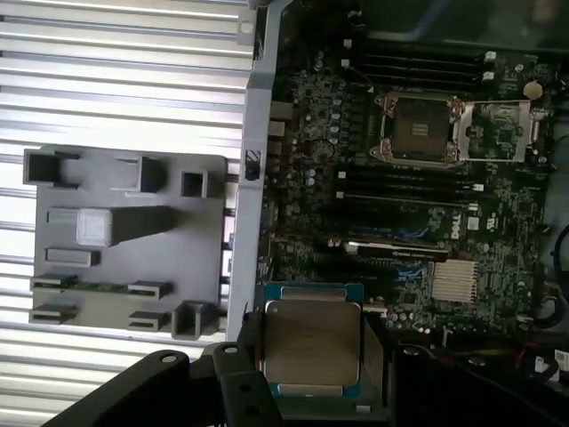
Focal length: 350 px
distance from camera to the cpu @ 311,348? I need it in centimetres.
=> 15.7 centimetres
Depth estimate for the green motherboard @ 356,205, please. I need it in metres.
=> 0.379 metres
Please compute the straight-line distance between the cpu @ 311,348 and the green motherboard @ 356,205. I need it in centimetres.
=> 24.2 centimetres
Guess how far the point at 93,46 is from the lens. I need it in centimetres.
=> 40.1 centimetres
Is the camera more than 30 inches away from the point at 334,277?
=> no
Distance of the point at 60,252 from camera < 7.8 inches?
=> no
